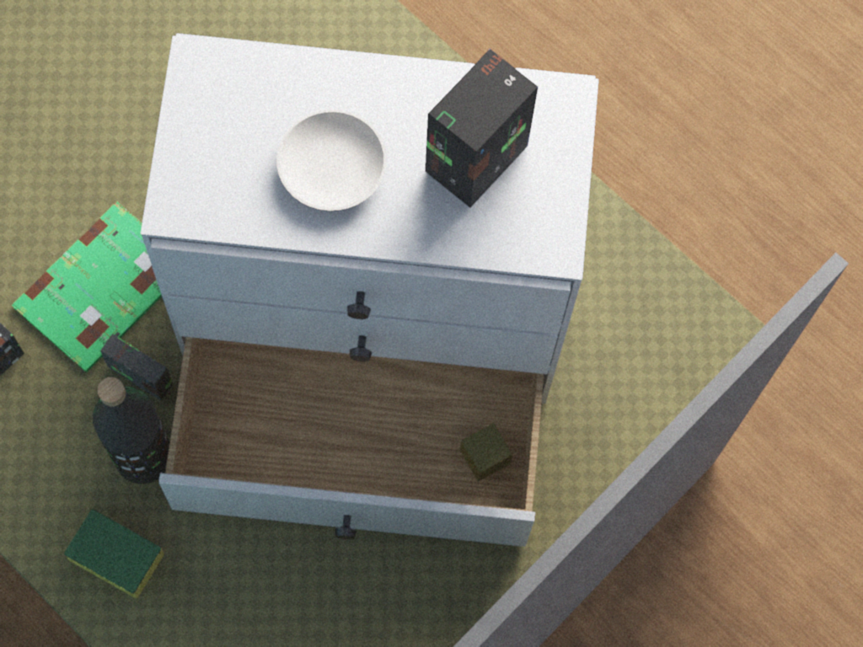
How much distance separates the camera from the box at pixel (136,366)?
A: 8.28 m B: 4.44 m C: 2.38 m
C
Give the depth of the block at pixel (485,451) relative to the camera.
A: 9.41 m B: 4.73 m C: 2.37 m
C
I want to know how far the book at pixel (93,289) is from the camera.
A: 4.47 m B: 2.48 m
B
